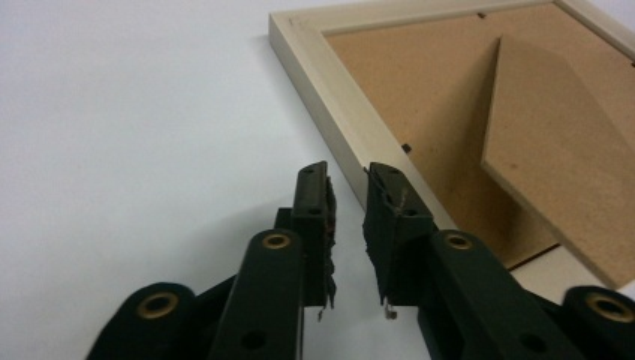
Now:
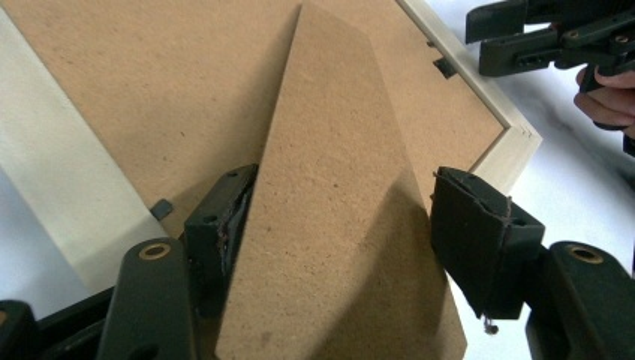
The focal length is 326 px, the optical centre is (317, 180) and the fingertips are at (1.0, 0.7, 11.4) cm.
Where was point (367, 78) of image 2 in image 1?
[572, 91]
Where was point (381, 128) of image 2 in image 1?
[596, 128]
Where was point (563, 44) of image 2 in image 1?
out of view
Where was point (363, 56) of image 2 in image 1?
[564, 74]
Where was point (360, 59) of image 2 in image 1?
[562, 77]
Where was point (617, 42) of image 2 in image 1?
out of view
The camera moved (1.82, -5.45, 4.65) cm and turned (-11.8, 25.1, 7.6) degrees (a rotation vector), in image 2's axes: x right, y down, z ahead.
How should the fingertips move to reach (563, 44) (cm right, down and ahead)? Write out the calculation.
In image 1: out of view, so can't triangulate
Depth by eye ≈ 19.5 cm
Right of the camera ≈ 14.9 cm
Down from the camera ≈ -8.2 cm
Offset = (right, down, depth) - fingertips = (14.9, -8.2, 19.5) - (1.0, 0.7, 11.4) = (13.9, -8.9, 8.1) cm
Would closing now pinch that exact spot? no
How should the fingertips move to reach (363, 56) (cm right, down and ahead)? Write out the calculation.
In image 1: (564, 74)
Lens distortion: small
Without the rotation = (564, 74) rotated by (11.8, -25.1, -7.6) degrees = (381, 1)
Parallax in y = 1 - 56 = -55 px
Pixels from centre = 1 - 180 = -179 px
Depth = (focal length × move down - pixels from centre × move ahead) / parallax = (326 × (-5.45) - (-179) × 4.65) / (-55) = (-1776.7 - (-832.35)) / (-55) = -944.35 / (-55) = 17.2 cm
Right of the camera = (x - centre x) × depth / focal length = (363 - 317) × 17.2 / 326 = 2.4 cm
Down from the camera = (y - centre y) × depth / focal length = (56 - 180) × 17.2 / 326 = -6.5 cm
Offset = (right, down, depth) - fingertips = (2.4, -6.5, 17.2) - (1.0, 0.7, 11.4) = (1.4, -7.2, 5.8) cm
Would closing now pinch that exact spot? no
